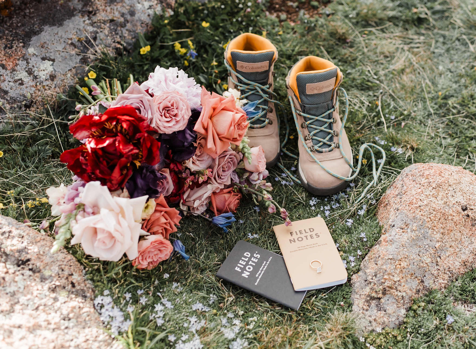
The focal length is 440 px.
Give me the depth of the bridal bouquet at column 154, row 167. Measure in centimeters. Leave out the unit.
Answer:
66.4
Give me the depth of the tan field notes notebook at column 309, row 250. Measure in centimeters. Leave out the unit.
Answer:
75.3
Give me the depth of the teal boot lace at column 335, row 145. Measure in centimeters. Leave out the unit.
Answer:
85.1
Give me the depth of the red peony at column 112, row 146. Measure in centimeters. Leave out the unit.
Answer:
58.8
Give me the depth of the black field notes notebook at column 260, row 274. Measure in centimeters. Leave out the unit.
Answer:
72.6
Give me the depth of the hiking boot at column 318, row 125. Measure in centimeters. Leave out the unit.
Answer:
85.5
